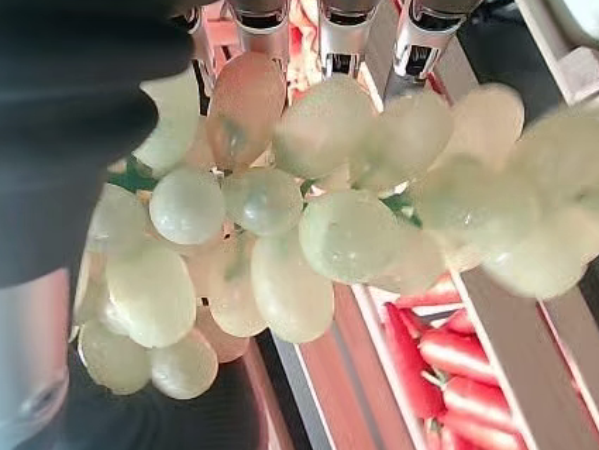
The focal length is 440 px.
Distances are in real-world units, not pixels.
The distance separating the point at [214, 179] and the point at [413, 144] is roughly 4.5 cm.
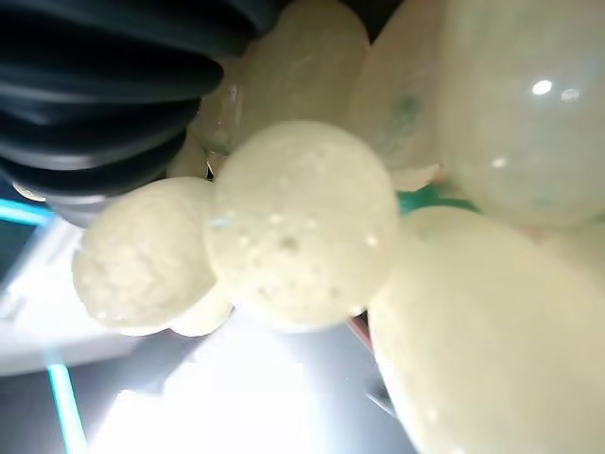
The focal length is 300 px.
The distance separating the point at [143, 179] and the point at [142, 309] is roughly 2.7 cm.
